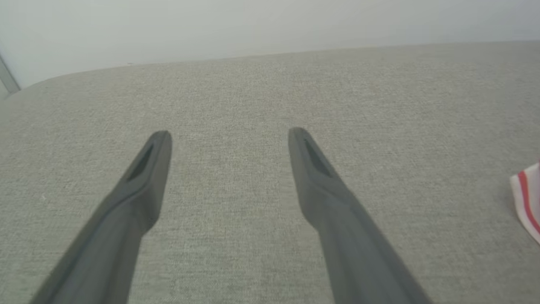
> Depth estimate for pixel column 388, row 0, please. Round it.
0.52m
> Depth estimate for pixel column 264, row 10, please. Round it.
0.53m
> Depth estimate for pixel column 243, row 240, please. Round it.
0.19m
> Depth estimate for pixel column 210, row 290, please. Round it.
0.17m
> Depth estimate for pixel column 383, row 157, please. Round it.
0.23m
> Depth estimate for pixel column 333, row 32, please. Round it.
0.56m
